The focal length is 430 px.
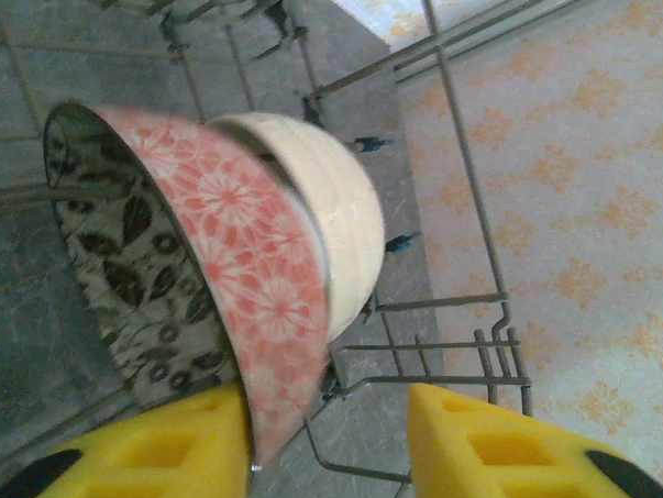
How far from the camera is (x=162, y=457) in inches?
2.87

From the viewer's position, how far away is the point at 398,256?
0.49 meters

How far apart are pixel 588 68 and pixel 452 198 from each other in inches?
8.62

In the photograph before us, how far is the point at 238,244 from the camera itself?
0.09 metres

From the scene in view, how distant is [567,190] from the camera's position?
0.51m

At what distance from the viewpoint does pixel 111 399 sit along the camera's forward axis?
0.711 feet

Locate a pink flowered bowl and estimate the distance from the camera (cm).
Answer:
(240, 246), 8.7 cm

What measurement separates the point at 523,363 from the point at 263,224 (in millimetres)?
520

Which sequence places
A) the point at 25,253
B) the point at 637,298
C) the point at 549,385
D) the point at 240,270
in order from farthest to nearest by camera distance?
the point at 549,385 → the point at 637,298 → the point at 25,253 → the point at 240,270

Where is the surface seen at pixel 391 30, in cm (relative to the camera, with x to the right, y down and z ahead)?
(7.9, -28.6, 55.4)

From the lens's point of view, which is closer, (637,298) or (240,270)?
(240,270)

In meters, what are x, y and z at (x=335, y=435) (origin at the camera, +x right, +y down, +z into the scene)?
(0.004, 0.151, 0.348)

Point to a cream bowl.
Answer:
(333, 202)

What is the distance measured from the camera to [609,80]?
1.588 feet

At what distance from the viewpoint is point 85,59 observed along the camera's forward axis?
23.6 cm

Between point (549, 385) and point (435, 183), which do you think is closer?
point (549, 385)

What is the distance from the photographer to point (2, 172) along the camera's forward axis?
7.72 inches

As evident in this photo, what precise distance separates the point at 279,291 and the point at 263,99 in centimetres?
29.6

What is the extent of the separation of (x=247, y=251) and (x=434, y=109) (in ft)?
1.92
